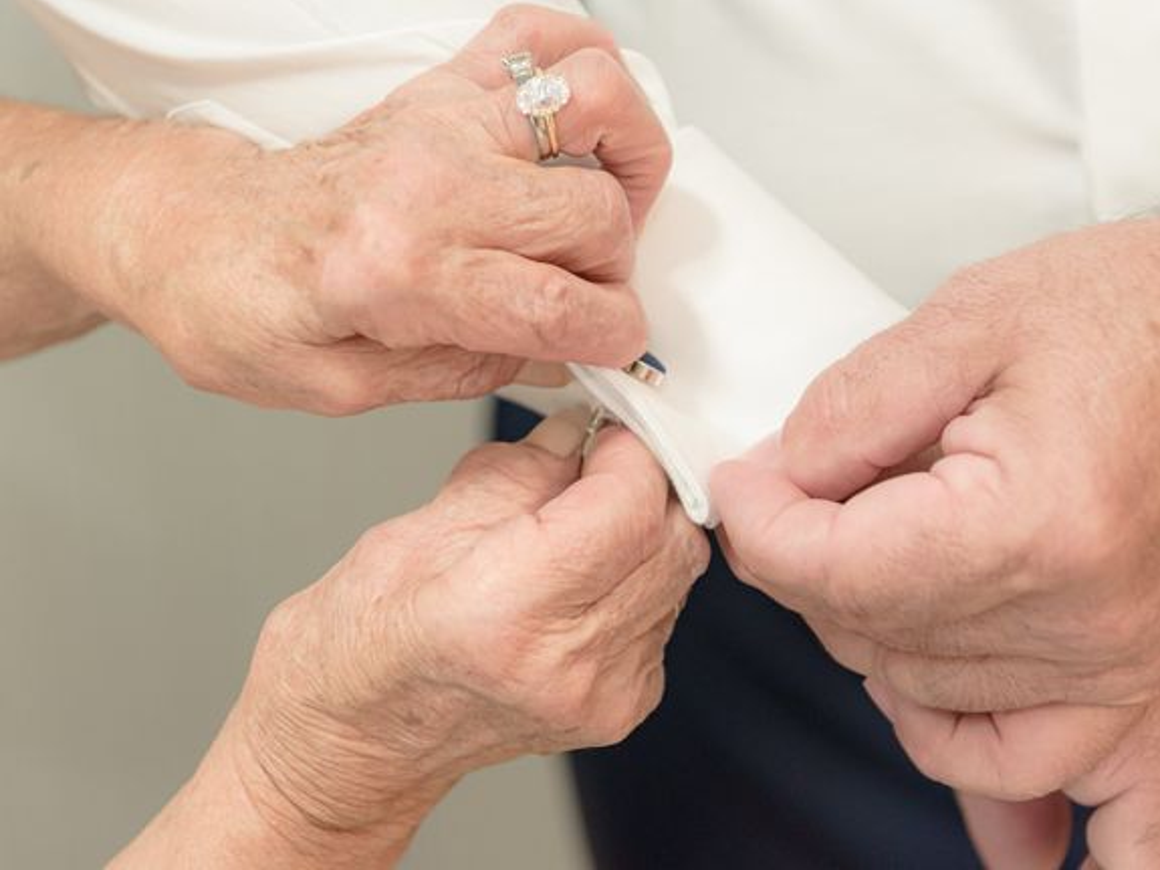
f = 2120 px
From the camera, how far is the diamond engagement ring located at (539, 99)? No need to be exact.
About 17 inches.
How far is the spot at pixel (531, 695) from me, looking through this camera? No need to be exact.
About 18 inches.
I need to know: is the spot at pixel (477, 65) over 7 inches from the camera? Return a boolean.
True
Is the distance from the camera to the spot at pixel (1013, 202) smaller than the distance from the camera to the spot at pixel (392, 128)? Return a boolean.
False
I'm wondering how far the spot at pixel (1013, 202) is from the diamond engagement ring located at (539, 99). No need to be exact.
About 5 inches.
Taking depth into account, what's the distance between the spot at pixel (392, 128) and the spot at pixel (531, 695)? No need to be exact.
About 5 inches.
